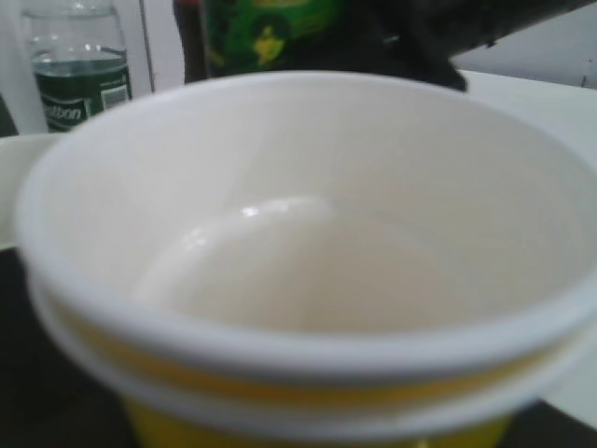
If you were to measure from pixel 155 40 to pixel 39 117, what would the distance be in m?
0.170

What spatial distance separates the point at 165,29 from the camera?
0.456m

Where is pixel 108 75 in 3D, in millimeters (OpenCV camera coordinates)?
(-119, -84, 291)

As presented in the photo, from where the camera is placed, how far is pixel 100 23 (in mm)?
281

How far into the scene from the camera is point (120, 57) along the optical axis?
0.293 m

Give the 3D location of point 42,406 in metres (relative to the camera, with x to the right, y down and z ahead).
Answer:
(-0.071, 0.055, 0.129)

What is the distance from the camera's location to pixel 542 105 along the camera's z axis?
0.517 m

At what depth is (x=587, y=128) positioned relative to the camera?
0.458 meters

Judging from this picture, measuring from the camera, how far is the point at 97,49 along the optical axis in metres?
0.285

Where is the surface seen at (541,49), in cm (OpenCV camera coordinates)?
(33.4, -21.9, 63.7)

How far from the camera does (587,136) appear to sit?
17.28 inches

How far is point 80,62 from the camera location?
285 mm

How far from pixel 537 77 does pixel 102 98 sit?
1.936ft

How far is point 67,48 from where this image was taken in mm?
281

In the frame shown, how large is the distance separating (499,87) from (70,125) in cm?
49.4
